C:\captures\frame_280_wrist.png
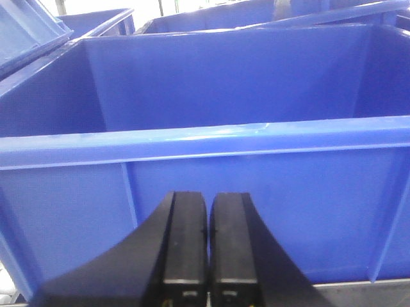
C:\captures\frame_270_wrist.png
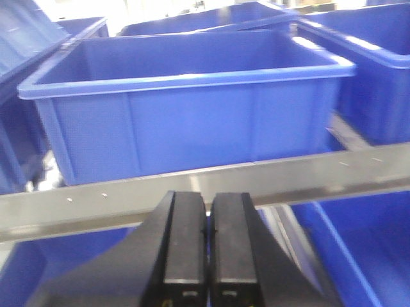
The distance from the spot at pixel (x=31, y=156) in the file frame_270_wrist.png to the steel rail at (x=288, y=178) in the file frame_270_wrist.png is 44.2 cm.
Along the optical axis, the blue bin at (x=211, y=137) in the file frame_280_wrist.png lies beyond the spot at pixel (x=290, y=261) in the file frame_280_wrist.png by 11.6 cm.
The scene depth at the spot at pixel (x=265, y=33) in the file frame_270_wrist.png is 65.9 cm.
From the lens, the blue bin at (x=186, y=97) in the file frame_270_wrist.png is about 44.8 cm away.
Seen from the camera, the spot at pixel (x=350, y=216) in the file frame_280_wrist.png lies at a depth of 24.4 cm.
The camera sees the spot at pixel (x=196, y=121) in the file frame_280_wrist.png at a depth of 54.4 cm.
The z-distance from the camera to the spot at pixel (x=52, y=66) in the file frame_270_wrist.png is 52.6 cm.
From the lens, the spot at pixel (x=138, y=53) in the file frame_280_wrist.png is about 49.4 cm away.
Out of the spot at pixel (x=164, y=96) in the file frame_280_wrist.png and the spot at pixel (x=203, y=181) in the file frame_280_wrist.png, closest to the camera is the spot at pixel (x=203, y=181) in the file frame_280_wrist.png.
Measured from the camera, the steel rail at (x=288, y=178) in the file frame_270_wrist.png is 53.0 cm away.
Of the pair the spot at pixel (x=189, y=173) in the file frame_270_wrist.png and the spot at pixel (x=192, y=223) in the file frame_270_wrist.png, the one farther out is the spot at pixel (x=189, y=173) in the file frame_270_wrist.png.
